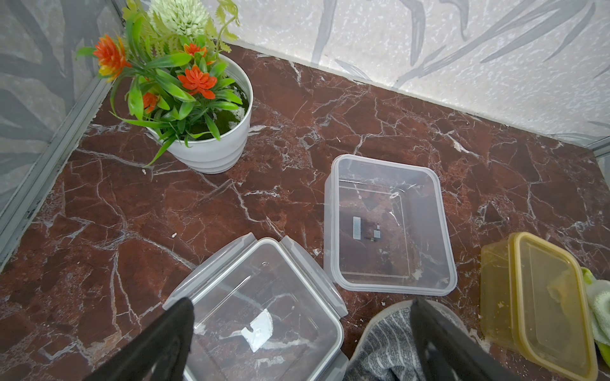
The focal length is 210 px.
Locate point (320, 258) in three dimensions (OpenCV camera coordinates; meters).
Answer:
(0.026, 0.099, 0.326)

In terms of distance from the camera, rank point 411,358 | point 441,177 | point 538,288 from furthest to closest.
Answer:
point 441,177 > point 538,288 > point 411,358

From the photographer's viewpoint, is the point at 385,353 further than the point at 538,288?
No

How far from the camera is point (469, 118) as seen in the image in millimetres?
509

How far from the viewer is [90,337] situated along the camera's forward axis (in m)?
0.241

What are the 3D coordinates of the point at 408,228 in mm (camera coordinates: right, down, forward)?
(186, 65, 377)

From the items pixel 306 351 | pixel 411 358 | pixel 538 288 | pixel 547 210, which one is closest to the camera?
pixel 411 358

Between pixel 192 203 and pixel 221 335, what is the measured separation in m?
0.170

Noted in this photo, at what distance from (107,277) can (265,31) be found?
0.475 m

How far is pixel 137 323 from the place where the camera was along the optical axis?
25.4cm

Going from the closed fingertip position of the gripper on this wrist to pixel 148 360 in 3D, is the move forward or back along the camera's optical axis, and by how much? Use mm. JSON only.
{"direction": "back", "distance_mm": 27}

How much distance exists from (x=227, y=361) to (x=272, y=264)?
11.7 centimetres

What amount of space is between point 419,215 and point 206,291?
13.46 inches

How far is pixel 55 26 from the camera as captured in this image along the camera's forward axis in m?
0.326

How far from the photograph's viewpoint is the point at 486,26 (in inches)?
15.44

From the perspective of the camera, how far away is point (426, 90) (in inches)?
20.34

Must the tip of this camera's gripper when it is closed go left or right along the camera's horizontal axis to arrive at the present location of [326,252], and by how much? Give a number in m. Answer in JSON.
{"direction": "right", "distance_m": 0.034}

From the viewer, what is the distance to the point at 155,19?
17.8cm

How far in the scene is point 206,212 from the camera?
1.030 feet

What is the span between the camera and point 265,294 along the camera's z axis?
29.3 cm

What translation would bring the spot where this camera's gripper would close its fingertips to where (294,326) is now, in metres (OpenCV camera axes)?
(-0.012, 0.123, 0.192)

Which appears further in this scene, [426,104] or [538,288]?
[426,104]

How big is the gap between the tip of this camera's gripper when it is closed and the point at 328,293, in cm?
21.6

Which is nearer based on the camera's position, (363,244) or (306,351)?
(306,351)

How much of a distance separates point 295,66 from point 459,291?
0.499 meters

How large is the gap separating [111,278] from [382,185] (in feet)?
1.363

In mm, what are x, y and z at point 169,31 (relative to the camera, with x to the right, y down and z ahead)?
(-121, -133, 193)
